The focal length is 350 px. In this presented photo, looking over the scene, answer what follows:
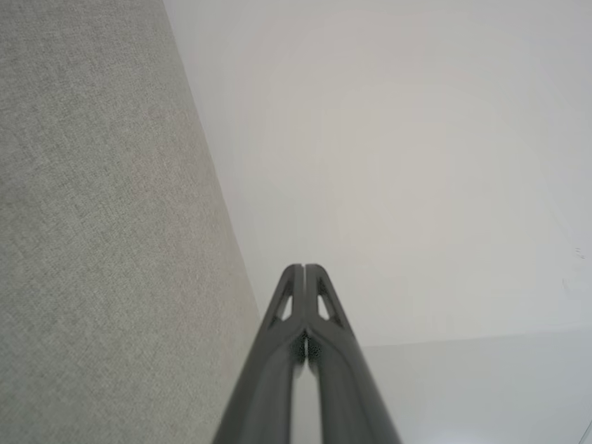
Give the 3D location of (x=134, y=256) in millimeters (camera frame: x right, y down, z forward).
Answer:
(-106, 22, 231)

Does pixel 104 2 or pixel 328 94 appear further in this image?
pixel 328 94

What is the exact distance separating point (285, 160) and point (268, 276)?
27.4 cm

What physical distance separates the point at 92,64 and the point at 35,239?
0.392 ft

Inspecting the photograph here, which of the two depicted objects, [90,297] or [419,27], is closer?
[90,297]

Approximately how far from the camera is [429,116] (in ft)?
1.707

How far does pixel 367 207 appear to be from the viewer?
0.623 meters

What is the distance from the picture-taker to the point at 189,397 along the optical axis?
28.0cm

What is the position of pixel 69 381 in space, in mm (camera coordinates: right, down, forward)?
(-112, 79, 173)

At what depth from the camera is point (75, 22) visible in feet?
0.675

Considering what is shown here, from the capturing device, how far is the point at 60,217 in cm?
17.8

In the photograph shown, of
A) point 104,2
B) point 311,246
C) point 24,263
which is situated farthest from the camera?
point 311,246

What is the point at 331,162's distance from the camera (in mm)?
593

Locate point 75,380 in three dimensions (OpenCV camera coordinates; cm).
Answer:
(-11.1, 8.0, 17.6)

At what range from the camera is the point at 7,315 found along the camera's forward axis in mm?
147

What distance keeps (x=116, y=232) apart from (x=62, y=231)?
0.134 feet

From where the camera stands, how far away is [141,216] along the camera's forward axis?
0.245m

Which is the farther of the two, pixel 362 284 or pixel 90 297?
pixel 362 284

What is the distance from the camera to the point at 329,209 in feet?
2.103

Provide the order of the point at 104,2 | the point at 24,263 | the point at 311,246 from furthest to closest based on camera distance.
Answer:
the point at 311,246
the point at 104,2
the point at 24,263

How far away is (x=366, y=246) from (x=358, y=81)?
306mm

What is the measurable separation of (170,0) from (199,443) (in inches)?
21.55

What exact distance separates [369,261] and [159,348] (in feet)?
1.646
